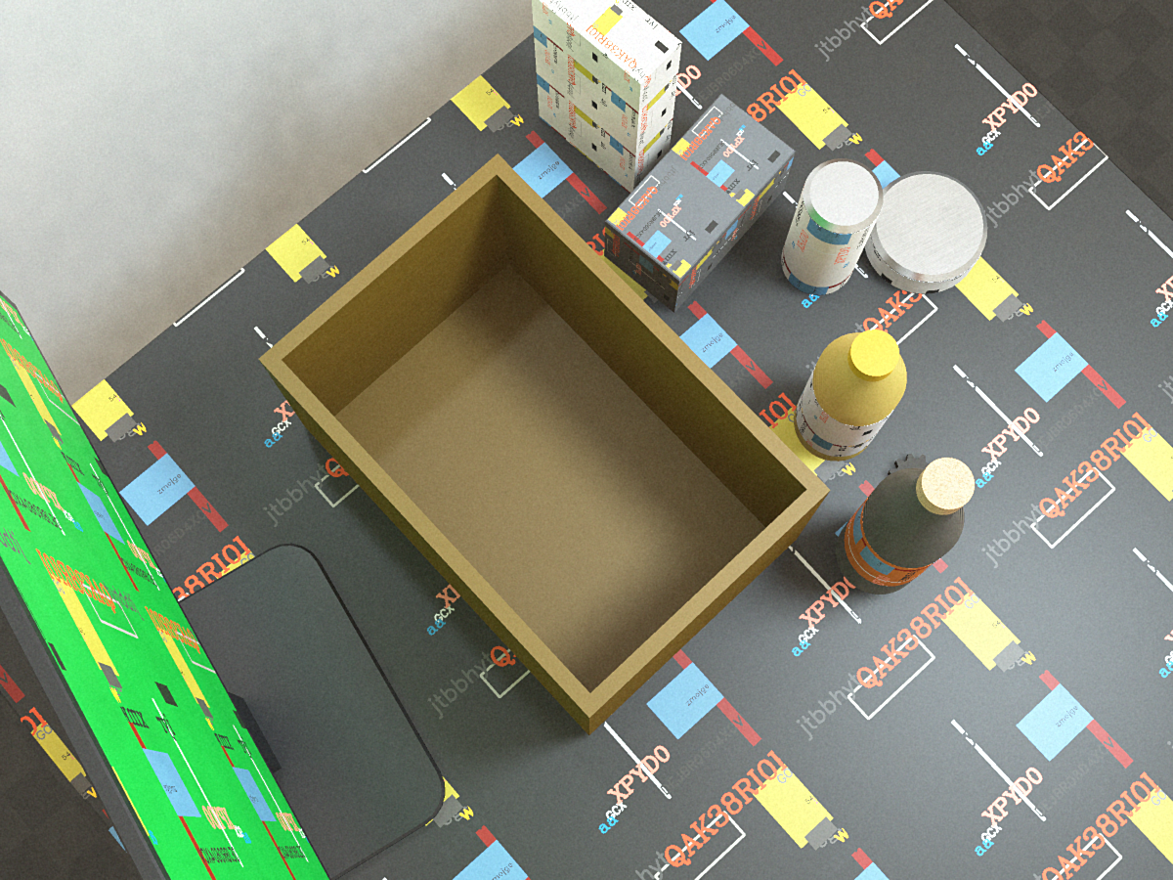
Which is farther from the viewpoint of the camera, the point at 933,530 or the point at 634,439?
the point at 634,439

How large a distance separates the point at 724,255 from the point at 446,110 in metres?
0.24

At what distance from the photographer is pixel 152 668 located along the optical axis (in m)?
0.82

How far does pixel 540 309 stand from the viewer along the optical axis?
1198 mm

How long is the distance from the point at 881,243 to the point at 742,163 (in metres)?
0.12

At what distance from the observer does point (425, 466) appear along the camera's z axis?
1.17 meters

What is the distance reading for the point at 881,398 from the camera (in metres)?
1.04

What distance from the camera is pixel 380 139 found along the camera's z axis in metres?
1.77

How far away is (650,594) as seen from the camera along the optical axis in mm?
1149

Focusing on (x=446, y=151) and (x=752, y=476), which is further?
(x=446, y=151)

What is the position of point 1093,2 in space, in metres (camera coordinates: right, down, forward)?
(0.643, -0.555, 2.085)

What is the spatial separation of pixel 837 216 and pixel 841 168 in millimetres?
34

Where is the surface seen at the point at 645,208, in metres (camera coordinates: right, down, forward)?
(0.041, -0.161, 1.144)

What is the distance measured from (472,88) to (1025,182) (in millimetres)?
421

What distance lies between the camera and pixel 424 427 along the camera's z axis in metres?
1.18

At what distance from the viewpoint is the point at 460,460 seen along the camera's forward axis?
46.13 inches
